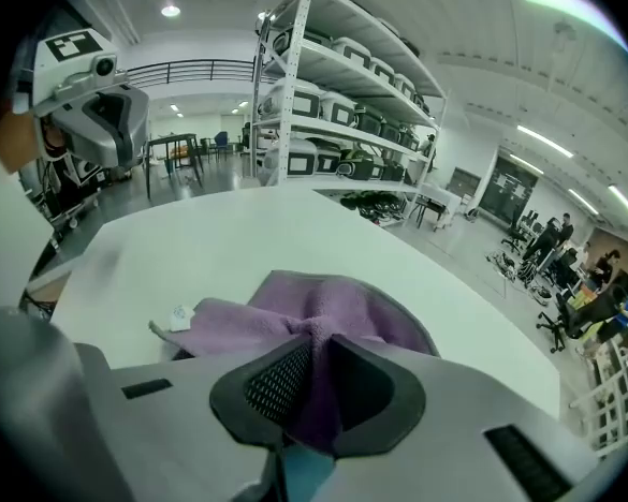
How far from the camera would you say point (283, 294) is? A rough figure will do. Tell me briefly.
Answer: Roughly 14 cm.
Looking at this photo, what's the depth of point (236, 211)? A rough figure will do. Tell me briefly.
Answer: 31 cm from the camera.
How much more depth does point (368, 259) have than point (259, 281)? A rough figure will do. Answer in a sentence.
Answer: Depth difference is 5 cm.
Between point (326, 171) and point (294, 172), which is further from where the shot was taken? Answer in a sentence.
Answer: That would be point (326, 171).
distance from point (221, 122) to point (283, 294)? A rough figure will do. Answer in a sentence.
Answer: The distance is about 709 cm.
Give me the direct distance from point (326, 171) to point (368, 259). A rough figure will do. Answer in a sentence.
Answer: My estimate is 124 cm.
depth from camera for point (221, 122)
A rough figure will do. Tell me briefly.
Answer: Approximately 446 cm.
